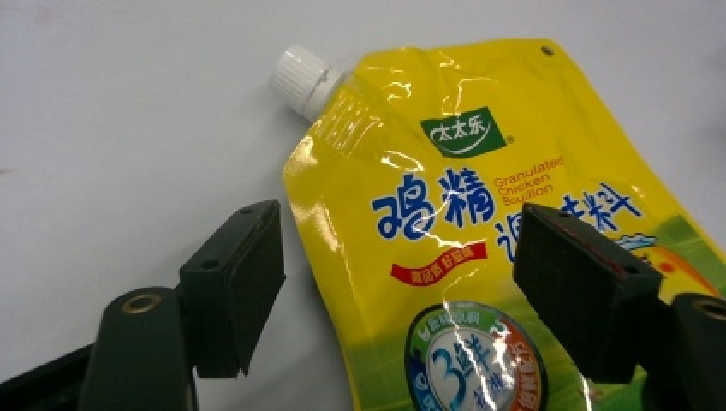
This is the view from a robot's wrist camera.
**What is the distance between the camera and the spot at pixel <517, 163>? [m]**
0.147 m

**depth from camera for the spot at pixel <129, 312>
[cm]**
6.0 cm

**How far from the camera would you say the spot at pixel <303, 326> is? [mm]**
116 mm

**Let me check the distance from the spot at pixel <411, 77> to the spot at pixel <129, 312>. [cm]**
12.8 cm

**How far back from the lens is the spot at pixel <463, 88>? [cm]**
15.7 cm

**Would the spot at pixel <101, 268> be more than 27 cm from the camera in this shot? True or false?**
false

